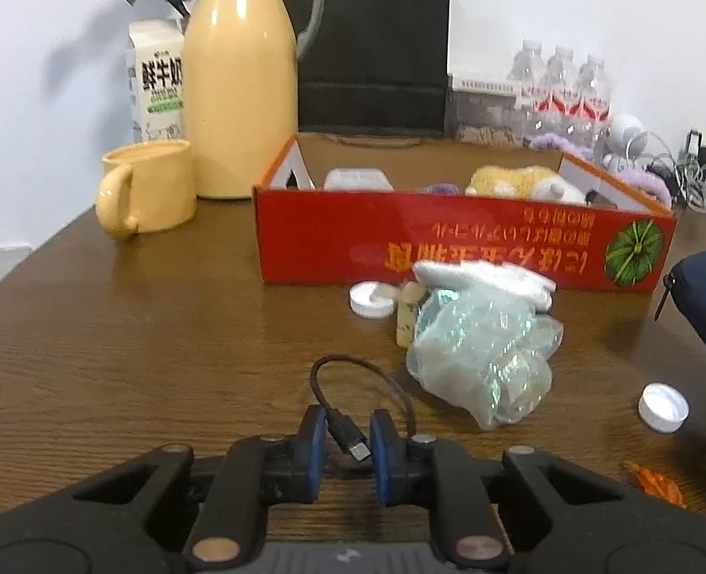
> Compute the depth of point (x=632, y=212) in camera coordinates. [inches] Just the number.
11.2
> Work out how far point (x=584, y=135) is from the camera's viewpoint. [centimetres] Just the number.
66.5
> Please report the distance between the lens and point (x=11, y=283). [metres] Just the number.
0.316
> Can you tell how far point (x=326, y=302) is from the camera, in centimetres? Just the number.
29.6
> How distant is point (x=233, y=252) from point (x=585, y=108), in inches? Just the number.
24.7
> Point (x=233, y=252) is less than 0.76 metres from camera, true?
yes
